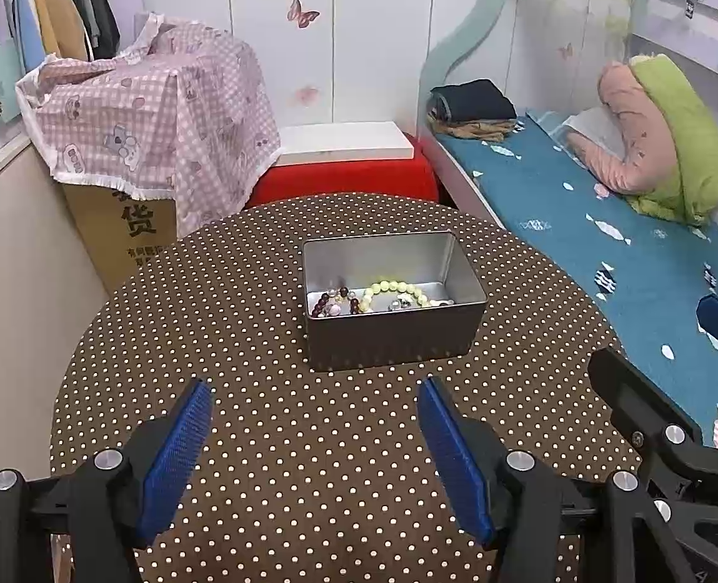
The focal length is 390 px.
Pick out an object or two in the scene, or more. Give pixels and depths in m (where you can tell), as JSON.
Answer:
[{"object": "open grey metal tin", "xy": [394, 338], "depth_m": 0.306}, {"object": "red stool", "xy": [346, 177], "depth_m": 1.380}, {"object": "round brown polka-dot table", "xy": [315, 492], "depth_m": 0.250}, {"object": "pale yellow bead bracelet", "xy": [394, 292]}, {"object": "blue cover", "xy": [627, 267], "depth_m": 0.899}, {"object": "pink checked cloth", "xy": [152, 117], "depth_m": 0.724}]

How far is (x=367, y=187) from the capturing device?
56.18 inches

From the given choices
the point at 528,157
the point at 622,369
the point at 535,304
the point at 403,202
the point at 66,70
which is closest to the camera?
the point at 622,369

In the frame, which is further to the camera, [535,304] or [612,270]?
[612,270]

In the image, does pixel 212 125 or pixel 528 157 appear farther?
pixel 528 157

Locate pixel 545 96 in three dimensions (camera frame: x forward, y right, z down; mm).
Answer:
(1561, 935, -936)

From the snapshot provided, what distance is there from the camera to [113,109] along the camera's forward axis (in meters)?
0.698

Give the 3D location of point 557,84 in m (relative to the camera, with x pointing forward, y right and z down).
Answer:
(1.510, 0.998, -0.993)

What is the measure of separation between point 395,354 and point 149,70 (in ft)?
2.887

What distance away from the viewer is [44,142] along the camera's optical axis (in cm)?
69.3

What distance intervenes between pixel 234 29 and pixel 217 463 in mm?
1552

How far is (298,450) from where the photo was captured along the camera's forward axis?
0.272m

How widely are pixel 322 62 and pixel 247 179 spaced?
0.632 m

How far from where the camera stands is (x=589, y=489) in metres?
0.069

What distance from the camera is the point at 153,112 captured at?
718 millimetres

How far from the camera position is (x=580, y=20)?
4.178ft

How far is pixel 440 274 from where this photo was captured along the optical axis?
39.5cm

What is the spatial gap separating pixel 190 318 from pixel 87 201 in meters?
0.833
